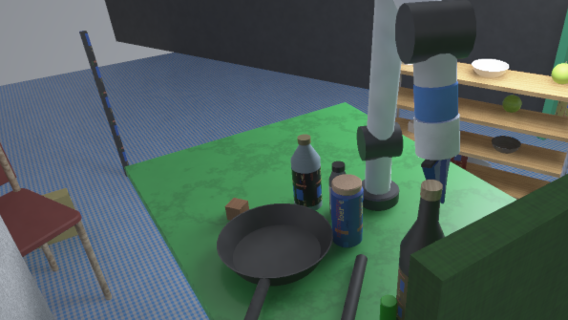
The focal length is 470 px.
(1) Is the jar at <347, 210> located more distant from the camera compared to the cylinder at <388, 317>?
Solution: Yes.
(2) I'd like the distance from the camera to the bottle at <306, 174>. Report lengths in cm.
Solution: I'd estimate 105.4 centimetres.
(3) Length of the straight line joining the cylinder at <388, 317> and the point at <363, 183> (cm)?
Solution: Close to 44.2 centimetres.
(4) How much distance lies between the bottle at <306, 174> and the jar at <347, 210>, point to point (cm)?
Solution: It's about 16.3 centimetres.
